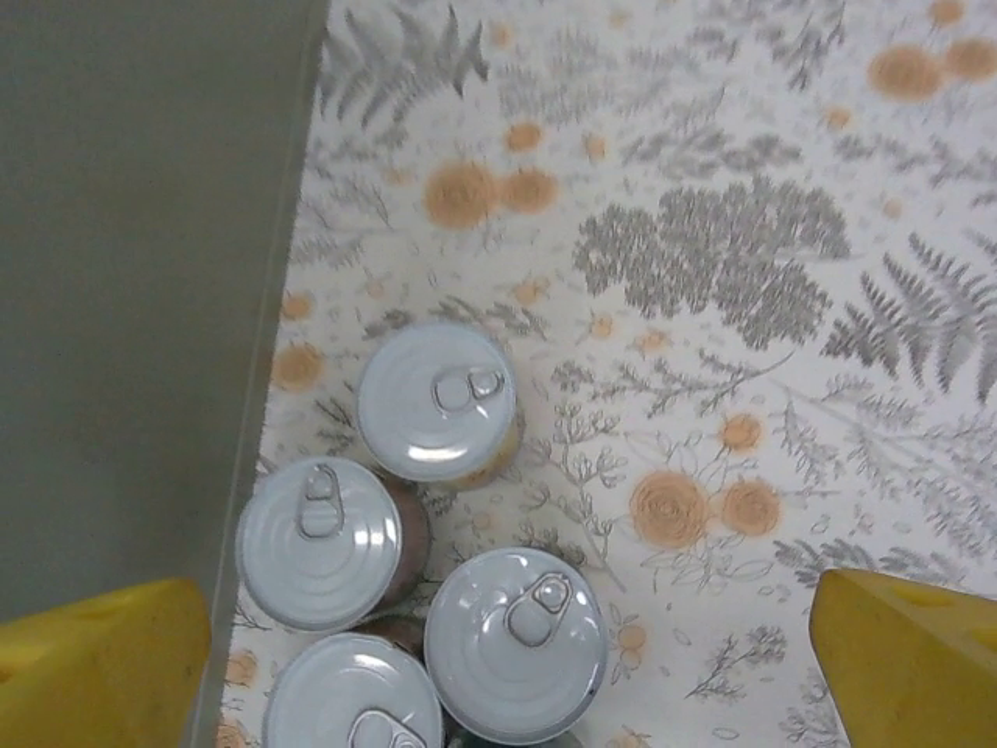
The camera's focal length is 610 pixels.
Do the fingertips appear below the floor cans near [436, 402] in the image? Yes.
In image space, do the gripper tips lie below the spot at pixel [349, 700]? No.
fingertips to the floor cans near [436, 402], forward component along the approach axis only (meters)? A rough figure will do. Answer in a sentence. Depth-wise, along the approach, the floor cans near [436, 402] lies in front of the fingers by 0.18 meters.
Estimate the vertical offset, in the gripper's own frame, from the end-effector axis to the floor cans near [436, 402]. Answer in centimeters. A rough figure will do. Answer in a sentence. The gripper's vertical error to the floor cans near [436, 402], expressed in its own frame, is 6 centimeters down.
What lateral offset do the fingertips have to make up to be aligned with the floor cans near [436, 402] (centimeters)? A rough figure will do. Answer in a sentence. I need to move sideways to line up with the floor cans near [436, 402], and the move is 3 centimeters left.
